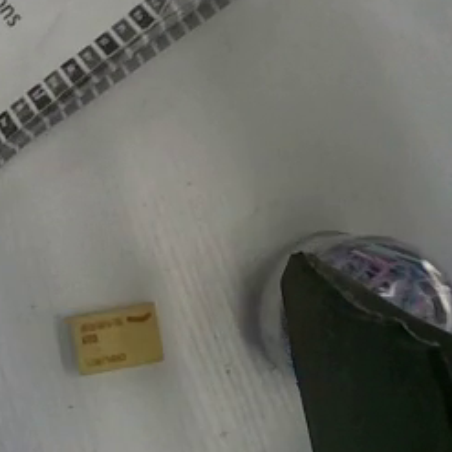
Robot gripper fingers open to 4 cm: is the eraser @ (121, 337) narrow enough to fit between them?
yep
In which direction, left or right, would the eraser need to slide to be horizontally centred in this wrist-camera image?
right
